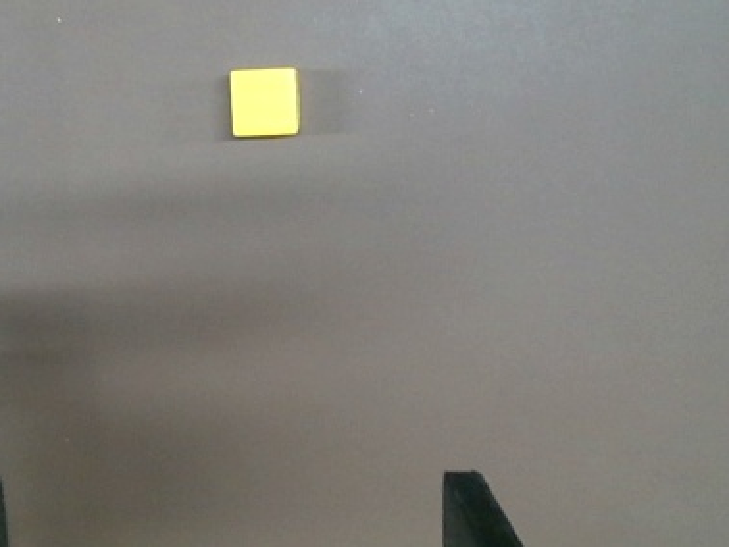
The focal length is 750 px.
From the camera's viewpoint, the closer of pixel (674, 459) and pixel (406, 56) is pixel (406, 56).
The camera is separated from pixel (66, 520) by 695 millimetres.
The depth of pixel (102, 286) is 637 millimetres.
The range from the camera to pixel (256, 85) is 567 millimetres.
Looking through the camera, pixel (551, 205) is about 631 millimetres away.
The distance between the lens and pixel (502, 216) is 632 millimetres.
